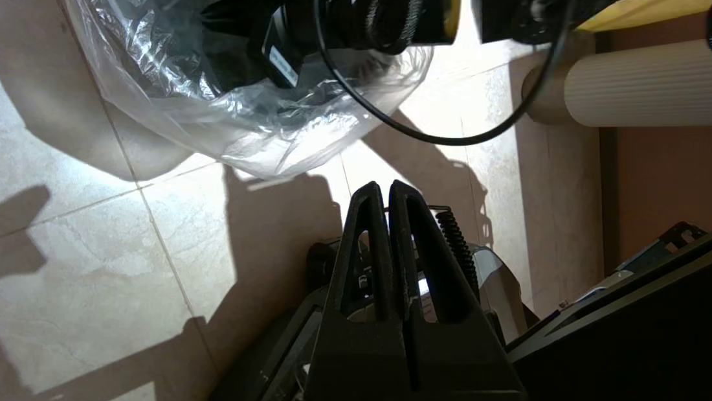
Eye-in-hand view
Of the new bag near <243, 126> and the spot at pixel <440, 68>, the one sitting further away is the spot at pixel <440, 68>.
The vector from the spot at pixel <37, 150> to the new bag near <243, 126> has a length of 13.1 in.
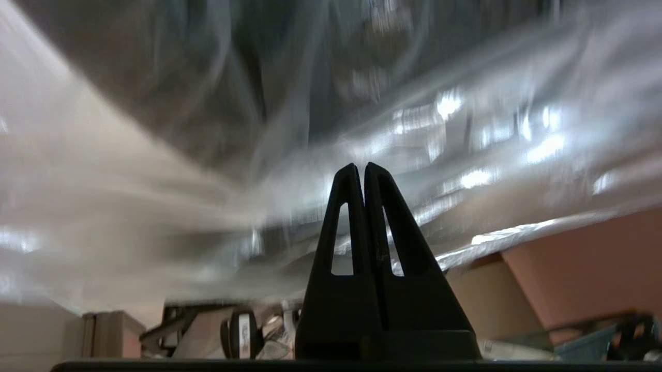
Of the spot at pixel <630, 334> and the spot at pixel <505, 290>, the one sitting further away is the spot at pixel <505, 290>.
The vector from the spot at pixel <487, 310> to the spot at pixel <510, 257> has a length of 9.1 in.
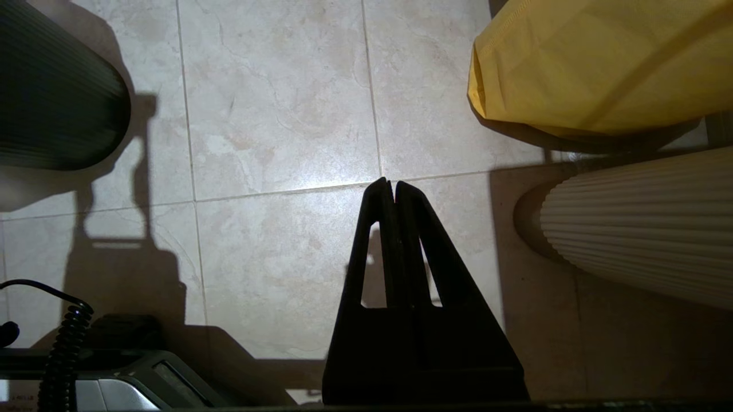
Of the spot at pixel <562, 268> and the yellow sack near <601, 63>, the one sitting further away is the spot at pixel <562, 268>.
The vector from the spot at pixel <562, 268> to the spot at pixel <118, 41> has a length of 32.0 in.
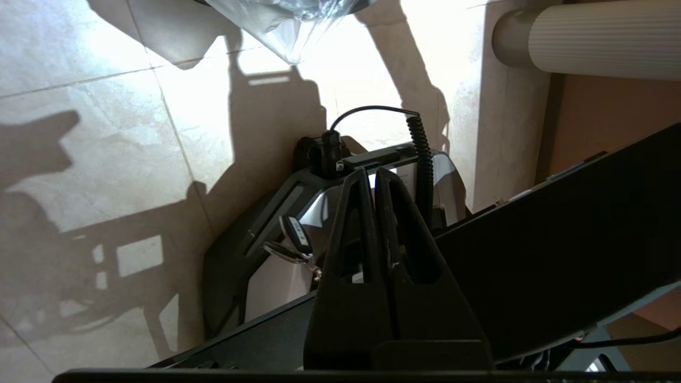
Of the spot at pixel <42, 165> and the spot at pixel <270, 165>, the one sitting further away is the spot at pixel <270, 165>.
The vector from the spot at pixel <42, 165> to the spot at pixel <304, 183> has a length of 13.8 in.
